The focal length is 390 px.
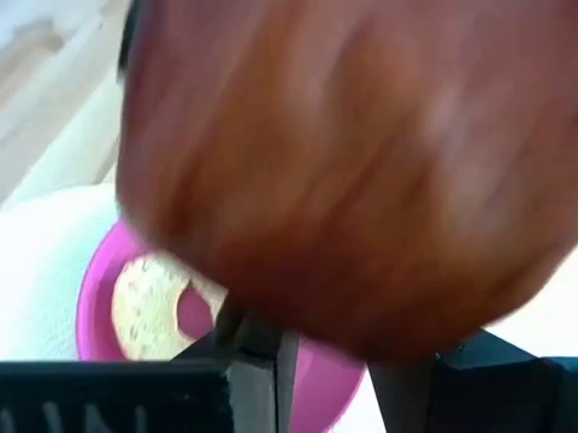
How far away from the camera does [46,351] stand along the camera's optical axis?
0.795 ft

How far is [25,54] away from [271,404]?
1.259 feet

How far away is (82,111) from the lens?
321 millimetres

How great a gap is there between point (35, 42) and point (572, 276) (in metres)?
0.563

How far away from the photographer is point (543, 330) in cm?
36.4

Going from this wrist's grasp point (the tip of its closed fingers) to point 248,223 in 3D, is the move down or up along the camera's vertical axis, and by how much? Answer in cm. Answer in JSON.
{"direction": "up", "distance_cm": 1.8}

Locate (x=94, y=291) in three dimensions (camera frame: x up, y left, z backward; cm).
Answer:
(-4.6, 11.9, -24.4)

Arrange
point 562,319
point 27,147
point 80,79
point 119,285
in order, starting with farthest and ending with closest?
point 562,319 > point 80,79 > point 27,147 > point 119,285

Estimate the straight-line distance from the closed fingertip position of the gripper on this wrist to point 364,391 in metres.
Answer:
0.214

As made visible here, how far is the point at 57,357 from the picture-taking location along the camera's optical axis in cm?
24.2

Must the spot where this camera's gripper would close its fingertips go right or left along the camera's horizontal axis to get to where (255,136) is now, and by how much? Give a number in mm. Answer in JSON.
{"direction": "left", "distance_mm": 18}

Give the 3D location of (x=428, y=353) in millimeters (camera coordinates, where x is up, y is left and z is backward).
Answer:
(-21, -22, -61)

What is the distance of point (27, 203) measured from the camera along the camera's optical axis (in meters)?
0.276

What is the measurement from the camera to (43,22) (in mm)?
348

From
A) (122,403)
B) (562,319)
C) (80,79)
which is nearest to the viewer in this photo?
(122,403)

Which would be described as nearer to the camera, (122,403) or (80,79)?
(122,403)

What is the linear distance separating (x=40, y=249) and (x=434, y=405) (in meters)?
0.279

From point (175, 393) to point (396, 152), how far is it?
0.118 feet

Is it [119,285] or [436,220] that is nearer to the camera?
[436,220]

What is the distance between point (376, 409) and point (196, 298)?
0.154m

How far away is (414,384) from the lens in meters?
0.068

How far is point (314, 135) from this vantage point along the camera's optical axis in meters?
0.049

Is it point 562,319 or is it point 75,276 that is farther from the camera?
point 562,319

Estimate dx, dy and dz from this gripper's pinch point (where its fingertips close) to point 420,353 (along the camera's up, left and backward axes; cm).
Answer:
(-0.2, -0.6, 4.9)

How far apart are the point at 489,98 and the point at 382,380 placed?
0.204 feet

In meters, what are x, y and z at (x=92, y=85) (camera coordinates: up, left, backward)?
(0.110, 0.166, -0.335)

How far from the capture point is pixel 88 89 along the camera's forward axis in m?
0.332
